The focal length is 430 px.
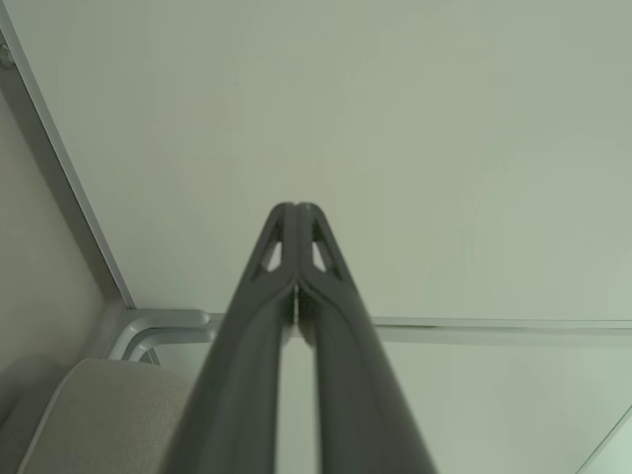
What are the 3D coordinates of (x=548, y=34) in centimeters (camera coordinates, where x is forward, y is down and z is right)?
(49.1, -23.5, 27.1)

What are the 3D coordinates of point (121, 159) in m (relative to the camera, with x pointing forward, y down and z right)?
(0.637, -0.120, -0.301)

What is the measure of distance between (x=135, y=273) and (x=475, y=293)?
63.5cm

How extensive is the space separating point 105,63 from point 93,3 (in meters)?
0.077

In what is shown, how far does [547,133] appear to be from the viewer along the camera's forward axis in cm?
57.6

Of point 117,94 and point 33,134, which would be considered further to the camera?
point 33,134

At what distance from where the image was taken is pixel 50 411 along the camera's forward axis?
0.596 meters

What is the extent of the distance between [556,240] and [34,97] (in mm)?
822

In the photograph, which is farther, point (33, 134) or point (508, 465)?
point (508, 465)

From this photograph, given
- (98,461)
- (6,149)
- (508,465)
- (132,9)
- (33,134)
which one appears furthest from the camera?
(508,465)

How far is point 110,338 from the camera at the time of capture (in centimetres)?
91.3

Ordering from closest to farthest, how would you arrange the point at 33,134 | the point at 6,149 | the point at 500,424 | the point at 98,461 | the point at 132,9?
the point at 132,9, the point at 98,461, the point at 6,149, the point at 33,134, the point at 500,424

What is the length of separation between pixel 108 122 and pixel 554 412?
3.583ft

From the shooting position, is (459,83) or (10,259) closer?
(459,83)

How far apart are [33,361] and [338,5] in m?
0.713

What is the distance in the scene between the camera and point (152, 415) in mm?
599

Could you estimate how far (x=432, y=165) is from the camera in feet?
2.052

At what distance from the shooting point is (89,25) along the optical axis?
1.642 ft

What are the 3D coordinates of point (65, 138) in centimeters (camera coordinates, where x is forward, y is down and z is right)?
(61.3, -14.9, -38.1)

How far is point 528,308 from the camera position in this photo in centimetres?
82.8

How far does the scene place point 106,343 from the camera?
0.909m

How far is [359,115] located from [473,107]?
14.6 cm

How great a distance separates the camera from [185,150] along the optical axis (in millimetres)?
624
